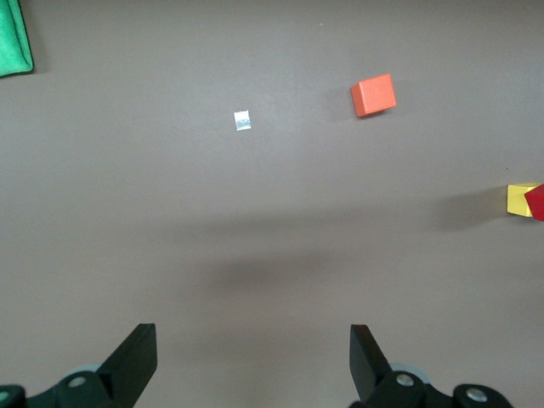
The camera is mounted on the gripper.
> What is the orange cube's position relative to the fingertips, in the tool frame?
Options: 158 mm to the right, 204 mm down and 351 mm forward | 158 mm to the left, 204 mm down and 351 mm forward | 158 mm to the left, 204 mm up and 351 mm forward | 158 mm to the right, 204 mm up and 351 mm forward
158 mm to the right, 204 mm up and 351 mm forward
